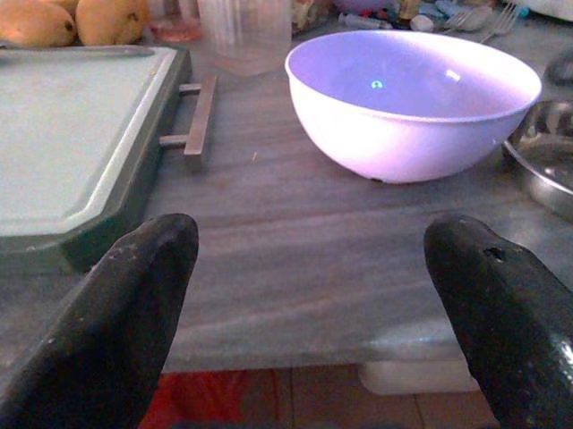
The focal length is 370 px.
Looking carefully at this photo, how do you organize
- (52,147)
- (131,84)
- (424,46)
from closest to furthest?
1. (52,147)
2. (424,46)
3. (131,84)

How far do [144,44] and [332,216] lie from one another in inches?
13.94

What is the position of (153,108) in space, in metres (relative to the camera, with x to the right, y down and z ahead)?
(-0.097, -0.077, 0.257)

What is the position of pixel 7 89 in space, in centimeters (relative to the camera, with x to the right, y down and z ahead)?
(-22.2, -10.0, 28.2)

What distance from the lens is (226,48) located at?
33.9 centimetres

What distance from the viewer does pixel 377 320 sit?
0.15 metres

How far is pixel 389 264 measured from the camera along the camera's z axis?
0.17 meters

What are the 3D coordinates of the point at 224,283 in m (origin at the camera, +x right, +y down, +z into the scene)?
(-0.030, 0.031, 0.167)

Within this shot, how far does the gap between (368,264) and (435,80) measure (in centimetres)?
15.6

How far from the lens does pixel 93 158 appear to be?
20.8cm

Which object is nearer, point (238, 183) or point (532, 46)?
point (238, 183)

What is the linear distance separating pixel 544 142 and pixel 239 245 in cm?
20.7

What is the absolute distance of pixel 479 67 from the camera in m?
0.23

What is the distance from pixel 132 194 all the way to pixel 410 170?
0.476ft

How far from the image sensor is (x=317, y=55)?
0.752 ft

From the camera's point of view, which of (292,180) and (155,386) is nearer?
(155,386)

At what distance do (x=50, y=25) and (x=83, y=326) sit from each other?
0.42 metres

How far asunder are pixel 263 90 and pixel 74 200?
19.4cm

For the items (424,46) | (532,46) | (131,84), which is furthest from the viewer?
(532,46)

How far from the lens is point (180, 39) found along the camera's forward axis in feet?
1.43

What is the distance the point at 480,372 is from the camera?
7.5 cm

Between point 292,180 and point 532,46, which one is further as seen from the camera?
point 532,46

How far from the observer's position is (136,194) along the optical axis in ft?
0.64
